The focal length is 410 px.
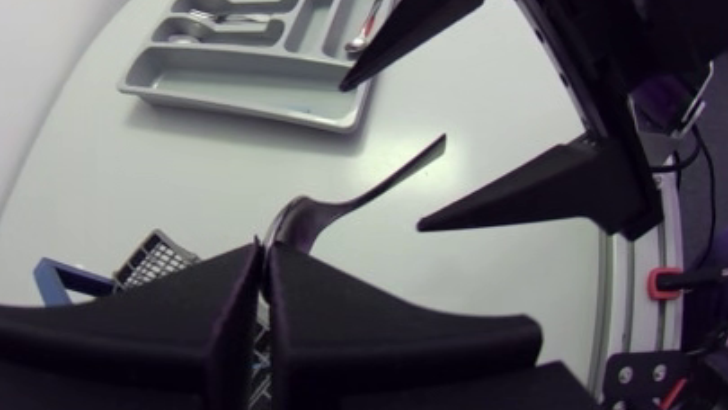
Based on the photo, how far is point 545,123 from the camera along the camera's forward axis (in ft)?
1.405

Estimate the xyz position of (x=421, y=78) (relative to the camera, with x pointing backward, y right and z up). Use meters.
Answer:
(-0.477, 0.074, 0.150)

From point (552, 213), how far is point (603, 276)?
11.26 inches

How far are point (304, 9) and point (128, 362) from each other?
553 millimetres

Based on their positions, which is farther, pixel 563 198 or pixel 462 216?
pixel 462 216

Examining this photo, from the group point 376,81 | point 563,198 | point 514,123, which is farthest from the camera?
point 376,81

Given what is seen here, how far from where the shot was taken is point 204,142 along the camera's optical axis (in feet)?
1.619

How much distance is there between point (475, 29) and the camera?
49.2 cm

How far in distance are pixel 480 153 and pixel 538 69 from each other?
143 mm

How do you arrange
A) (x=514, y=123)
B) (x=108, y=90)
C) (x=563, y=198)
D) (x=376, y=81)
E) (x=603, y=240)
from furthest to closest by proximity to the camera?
(x=108, y=90) > (x=376, y=81) > (x=514, y=123) > (x=603, y=240) > (x=563, y=198)

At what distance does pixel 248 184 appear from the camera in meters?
0.460

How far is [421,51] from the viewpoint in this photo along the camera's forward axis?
1.616 ft

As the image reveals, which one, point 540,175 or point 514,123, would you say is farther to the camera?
point 514,123

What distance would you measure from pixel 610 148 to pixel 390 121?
350 mm

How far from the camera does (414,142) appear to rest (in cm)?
44.6

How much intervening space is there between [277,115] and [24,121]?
540mm

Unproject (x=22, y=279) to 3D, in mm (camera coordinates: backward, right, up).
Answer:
(-456, -505, -140)

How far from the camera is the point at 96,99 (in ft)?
1.877

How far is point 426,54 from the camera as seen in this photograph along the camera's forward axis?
19.27 inches

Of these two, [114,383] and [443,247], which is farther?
[443,247]

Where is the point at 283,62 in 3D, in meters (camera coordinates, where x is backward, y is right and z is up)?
(-0.477, -0.098, 0.178)

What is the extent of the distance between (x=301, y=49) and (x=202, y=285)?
19.52 inches

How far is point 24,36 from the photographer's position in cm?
50.9
